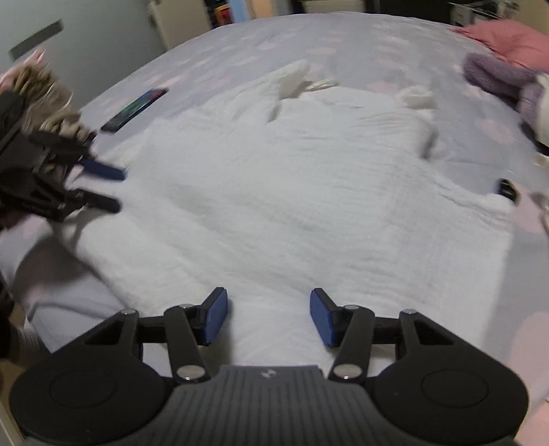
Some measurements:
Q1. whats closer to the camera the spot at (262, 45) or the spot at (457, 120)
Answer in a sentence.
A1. Checking the spot at (262, 45) against the spot at (457, 120), the one with less depth is the spot at (457, 120).

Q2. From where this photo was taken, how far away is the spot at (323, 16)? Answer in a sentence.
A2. The distance from the camera to the spot at (323, 16) is 92.2 cm.

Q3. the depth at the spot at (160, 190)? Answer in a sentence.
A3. The camera is separated from the spot at (160, 190) by 22.5 cm.

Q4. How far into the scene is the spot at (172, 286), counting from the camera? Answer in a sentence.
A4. The estimated depth of the spot at (172, 286) from the camera is 14.1 cm.

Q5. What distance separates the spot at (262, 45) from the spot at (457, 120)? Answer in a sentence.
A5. The Euclidean distance from the spot at (262, 45) to the spot at (457, 120) measures 54.2 cm.

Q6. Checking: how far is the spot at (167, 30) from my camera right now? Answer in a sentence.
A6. Relative to the camera, the spot at (167, 30) sits at a depth of 168.5 cm.

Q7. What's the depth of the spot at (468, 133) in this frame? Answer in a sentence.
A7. Seen from the camera, the spot at (468, 133) lies at a depth of 22.3 cm.

